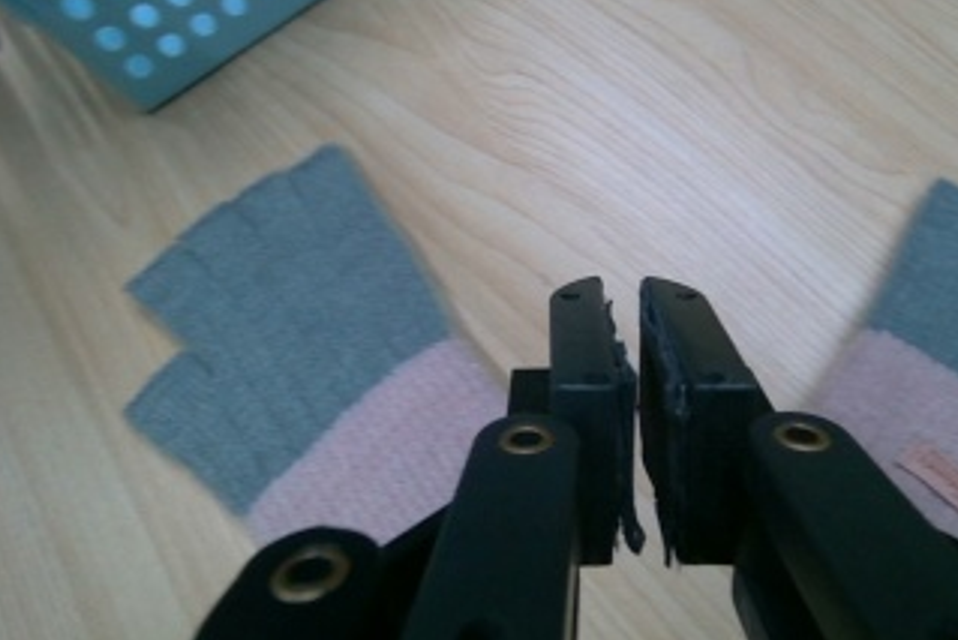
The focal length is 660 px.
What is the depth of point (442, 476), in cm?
19.0
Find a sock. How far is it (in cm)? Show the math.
Position in the image: (322, 371)
Endpoints: (175, 456), (432, 290)
Size in pixels = √((432 − 175)² + (456 − 290)²) = 306 px
Physical size ≈ 9.9 cm
Depth = focal length × physical size / size in pixels = 660 × 9.9 / 306 = 21.4 cm
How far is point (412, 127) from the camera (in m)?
0.260
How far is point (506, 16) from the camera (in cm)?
27.9
